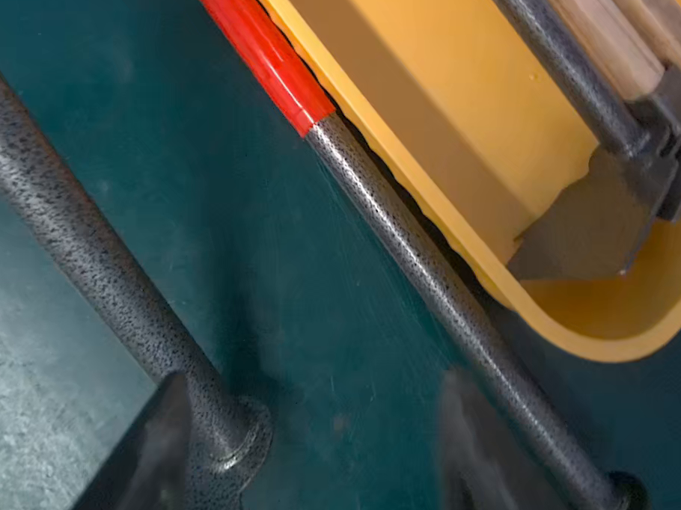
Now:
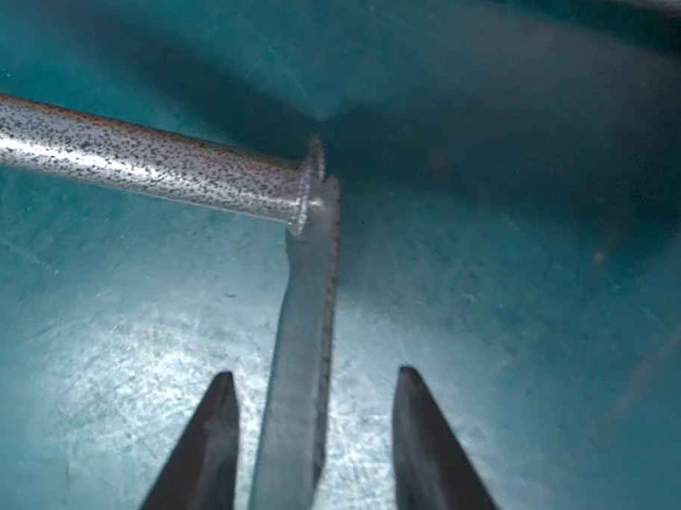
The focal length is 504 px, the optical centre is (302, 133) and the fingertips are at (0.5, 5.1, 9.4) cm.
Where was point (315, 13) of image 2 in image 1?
[320, 259]
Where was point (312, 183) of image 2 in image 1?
[253, 443]
